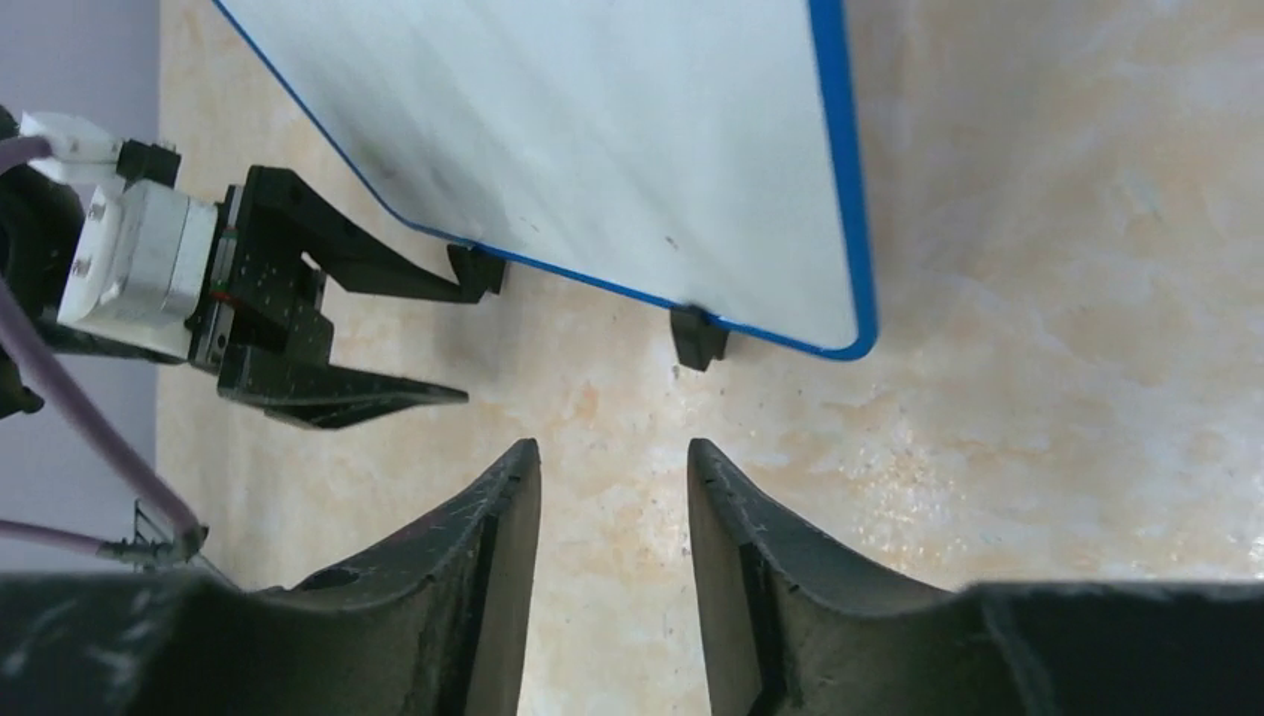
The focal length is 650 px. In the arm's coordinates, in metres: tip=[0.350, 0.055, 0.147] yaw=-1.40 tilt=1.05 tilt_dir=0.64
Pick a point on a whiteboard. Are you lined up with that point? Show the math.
Whiteboard: at (607, 137)
Going straight down, the gripper lands at: (827, 419)
Gap right in the image ≈ -0.038 m
Gap up in the image ≈ 0.094 m
Image right, in the arm's axes = (cos(yaw), sin(yaw)) = (cos(-1.40), sin(-1.40)) = (0.170, -0.985)
Image up, in the arm's axes = (-sin(yaw), cos(yaw)) = (0.985, 0.170)
Move = gap right × image right + gap up × image up = -0.038 × (0.170, -0.985) + 0.094 × (0.985, 0.170) = (0.086, 0.053) m
New position = tip + move = (0.350, 0.055) + (0.086, 0.053) = (0.436, 0.108) m
Distance to move = √(0.086² + 0.053²) = 0.101 m
Lined up (within 0.02 m)? 0.101 ≥ 0.02, so no
